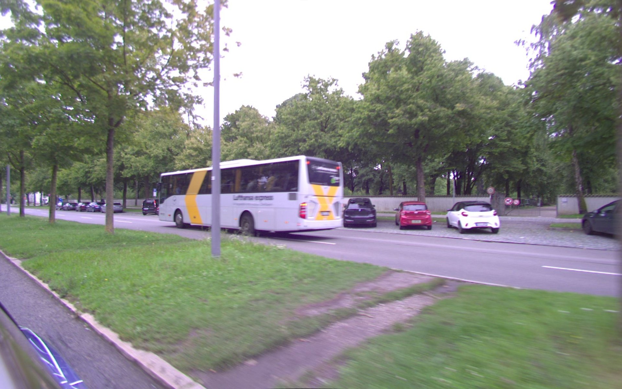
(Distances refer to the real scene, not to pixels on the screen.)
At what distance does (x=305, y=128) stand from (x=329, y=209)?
14.6 metres

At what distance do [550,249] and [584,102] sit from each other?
10422mm

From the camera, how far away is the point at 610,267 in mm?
7216

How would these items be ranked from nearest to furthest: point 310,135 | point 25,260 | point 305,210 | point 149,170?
point 25,260 < point 305,210 < point 310,135 < point 149,170

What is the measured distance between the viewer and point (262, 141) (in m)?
30.8

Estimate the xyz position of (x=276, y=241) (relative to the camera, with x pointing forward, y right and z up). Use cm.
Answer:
(1182, -110, -172)

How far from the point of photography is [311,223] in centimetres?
1127

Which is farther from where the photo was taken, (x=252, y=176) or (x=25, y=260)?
(x=252, y=176)

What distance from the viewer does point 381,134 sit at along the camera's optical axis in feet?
72.6

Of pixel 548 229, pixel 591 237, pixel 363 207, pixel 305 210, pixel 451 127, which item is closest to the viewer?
pixel 305 210

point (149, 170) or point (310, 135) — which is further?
point (149, 170)

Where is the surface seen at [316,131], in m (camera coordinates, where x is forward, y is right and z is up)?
(23.21, 0.76, 4.32)

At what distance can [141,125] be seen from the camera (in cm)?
1288

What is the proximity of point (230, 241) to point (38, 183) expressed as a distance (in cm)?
9291

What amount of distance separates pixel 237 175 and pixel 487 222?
12.4 meters

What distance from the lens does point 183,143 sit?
39.2m

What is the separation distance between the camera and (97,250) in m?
8.07

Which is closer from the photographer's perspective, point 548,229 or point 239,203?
point 239,203

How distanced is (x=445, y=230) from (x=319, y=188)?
363 inches

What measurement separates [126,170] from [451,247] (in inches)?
1590

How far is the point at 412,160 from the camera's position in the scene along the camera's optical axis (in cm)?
2229

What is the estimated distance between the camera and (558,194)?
25170mm

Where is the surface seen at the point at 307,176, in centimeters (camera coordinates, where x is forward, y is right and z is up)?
(1148, 6, 58)
